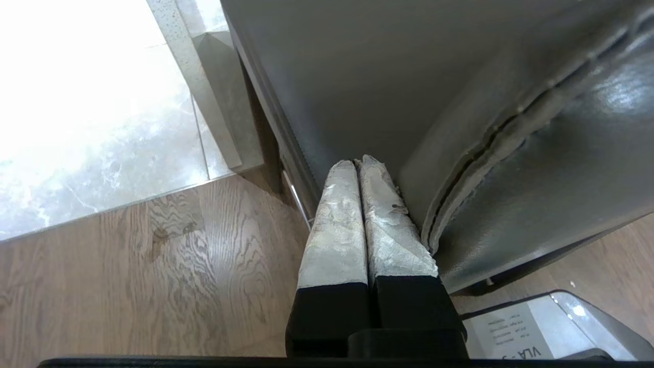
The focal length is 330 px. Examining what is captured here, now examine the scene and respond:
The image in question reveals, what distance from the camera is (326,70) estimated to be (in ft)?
1.069

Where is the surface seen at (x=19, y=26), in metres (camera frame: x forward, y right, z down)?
(1.184, -1.113, -0.581)

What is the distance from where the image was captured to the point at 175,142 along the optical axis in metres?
0.981

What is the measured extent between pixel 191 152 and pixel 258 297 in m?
0.465

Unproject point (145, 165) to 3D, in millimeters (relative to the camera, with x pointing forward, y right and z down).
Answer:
(944, -520, -64)

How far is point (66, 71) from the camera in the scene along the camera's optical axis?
1095 millimetres

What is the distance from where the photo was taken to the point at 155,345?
742mm

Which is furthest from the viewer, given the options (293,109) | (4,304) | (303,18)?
(4,304)

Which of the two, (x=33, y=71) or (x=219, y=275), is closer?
(x=219, y=275)

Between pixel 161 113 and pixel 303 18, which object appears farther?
pixel 161 113

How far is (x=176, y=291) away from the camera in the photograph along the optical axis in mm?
795

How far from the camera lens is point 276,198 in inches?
35.84

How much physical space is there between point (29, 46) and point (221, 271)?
43.09 inches

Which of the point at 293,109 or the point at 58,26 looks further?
the point at 58,26

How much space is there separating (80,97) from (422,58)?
3.772 feet

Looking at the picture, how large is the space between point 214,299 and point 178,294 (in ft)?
0.294

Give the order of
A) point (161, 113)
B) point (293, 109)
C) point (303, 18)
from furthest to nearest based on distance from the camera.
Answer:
point (161, 113) → point (303, 18) → point (293, 109)

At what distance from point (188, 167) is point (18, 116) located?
581mm

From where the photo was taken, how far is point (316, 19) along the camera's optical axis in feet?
1.216

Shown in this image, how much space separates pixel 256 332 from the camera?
75.9 cm

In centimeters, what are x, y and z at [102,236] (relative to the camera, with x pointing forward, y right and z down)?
(84.8, -58.2, 12.6)

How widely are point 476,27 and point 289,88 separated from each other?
21.5cm

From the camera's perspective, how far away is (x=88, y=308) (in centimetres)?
77.2
